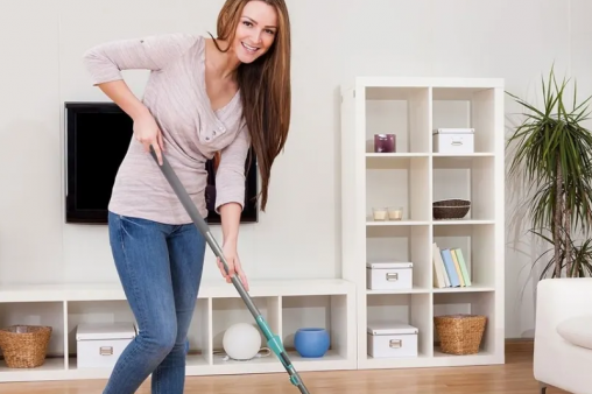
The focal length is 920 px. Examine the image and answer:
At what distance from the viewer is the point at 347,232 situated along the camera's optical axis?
183 inches

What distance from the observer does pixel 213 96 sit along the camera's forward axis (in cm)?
244

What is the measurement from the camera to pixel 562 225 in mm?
4662

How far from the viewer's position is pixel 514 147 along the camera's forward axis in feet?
16.3

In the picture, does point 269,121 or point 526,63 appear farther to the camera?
point 526,63

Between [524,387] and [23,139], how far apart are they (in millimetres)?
2676

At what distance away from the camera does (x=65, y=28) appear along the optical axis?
4646mm

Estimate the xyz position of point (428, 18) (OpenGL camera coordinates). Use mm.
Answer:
(705, 952, -4935)

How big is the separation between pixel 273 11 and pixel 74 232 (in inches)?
105

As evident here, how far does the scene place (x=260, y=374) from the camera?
4330mm

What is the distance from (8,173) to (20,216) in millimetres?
220

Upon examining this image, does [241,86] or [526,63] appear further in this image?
[526,63]

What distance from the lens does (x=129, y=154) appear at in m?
2.44

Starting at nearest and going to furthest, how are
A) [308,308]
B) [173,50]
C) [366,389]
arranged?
[173,50], [366,389], [308,308]

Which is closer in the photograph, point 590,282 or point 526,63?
point 590,282

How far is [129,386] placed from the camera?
7.94 feet

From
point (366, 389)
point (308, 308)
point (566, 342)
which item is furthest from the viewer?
point (308, 308)

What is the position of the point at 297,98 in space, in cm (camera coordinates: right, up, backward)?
(1, 51, -482)

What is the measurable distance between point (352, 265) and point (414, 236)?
43cm

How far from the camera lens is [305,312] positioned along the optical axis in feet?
15.8

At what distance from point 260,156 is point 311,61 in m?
2.46

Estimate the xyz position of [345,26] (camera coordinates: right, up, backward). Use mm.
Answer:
(260, 894, -4868)

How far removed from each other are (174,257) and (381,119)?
2.58 meters
